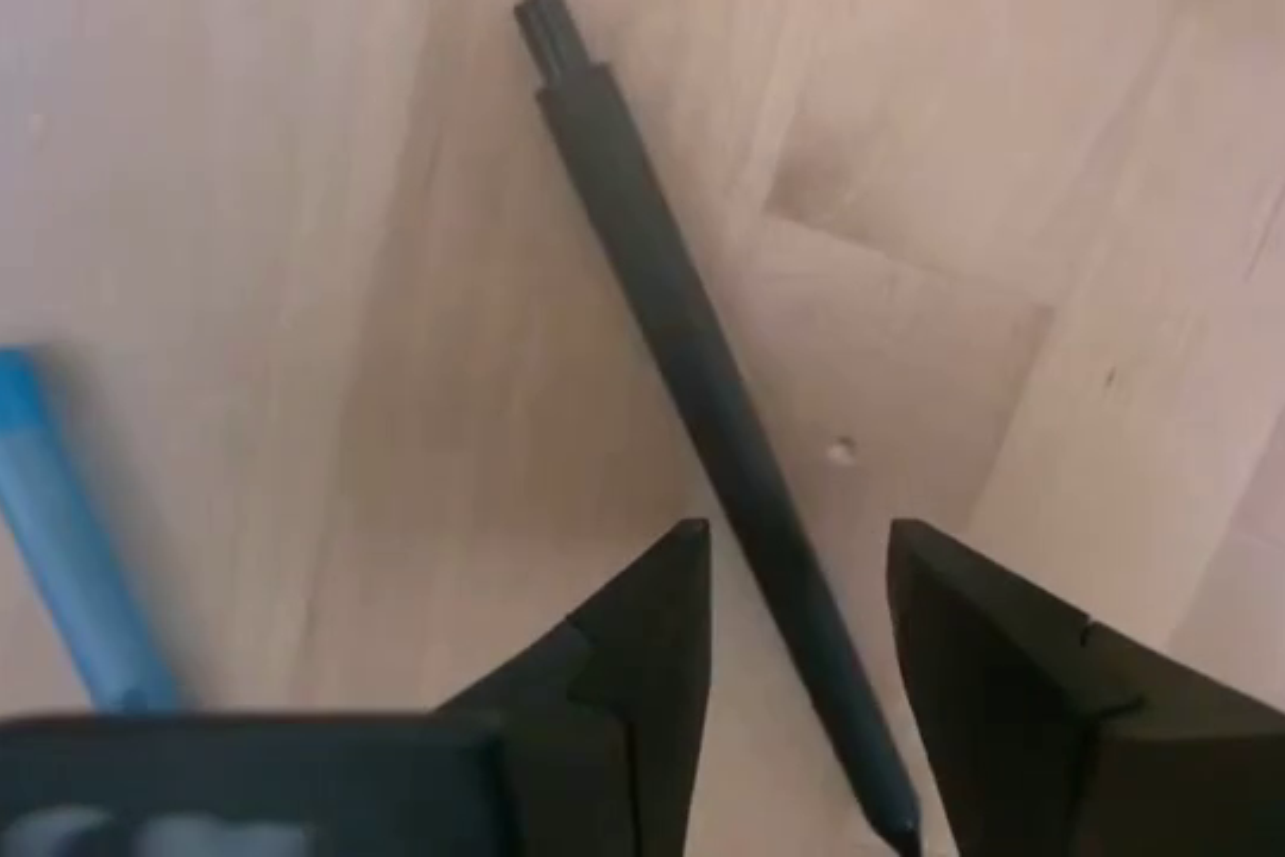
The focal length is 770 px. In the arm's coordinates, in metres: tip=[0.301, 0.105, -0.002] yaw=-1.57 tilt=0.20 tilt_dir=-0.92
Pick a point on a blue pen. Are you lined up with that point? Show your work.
Blue pen: pixel (48, 532)
Spot straight below the gripper: (786, 545)
Gap right in the picture ≈ -0.096 m
Gap up in the picture ≈ 0.007 m
Picture right, in the arm's axes = (cos(yaw), sin(yaw)) = (cos(-1.57), sin(-1.57)) = (0.001, -1.000)
Picture up, in the arm's axes = (-sin(yaw), cos(yaw)) = (1.000, 0.001)
Move = gap right * picture right + gap up * picture up = -0.096 * (0.001, -1.000) + 0.007 * (1.000, 0.001) = (0.007, 0.096) m
New position = tip + move = (0.301, 0.105) + (0.007, 0.096) = (0.308, 0.201) m
Distance to move = sqrt(0.007^2 + 0.096^2) = 0.096 m
Lined up (within 0.02 m)? 0.096 >= 0.02, so no
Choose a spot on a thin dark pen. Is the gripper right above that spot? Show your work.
Thin dark pen: pixel (693, 417)
Spot straight below the gripper: (786, 545)
Gap right in the picture ≈ -0.013 m
Gap up in the picture ≈ 0.020 m
Picture right, in the arm's axes = (cos(yaw), sin(yaw)) = (cos(-1.57), sin(-1.57)) = (0.001, -1.000)
Picture up, in the arm's axes = (-sin(yaw), cos(yaw)) = (1.000, 0.001)
Move = gap right * picture right + gap up * picture up = -0.013 * (0.001, -1.000) + 0.020 * (1.000, 0.001) = (0.020, 0.013) m
New position = tip + move = (0.301, 0.105) + (0.020, 0.013) = (0.321, 0.118) m
Distance to move = sqrt(0.020^2 + 0.013^2) = 0.024 m
Lined up (within 0.02 m)? 0.024 >= 0.02, so no
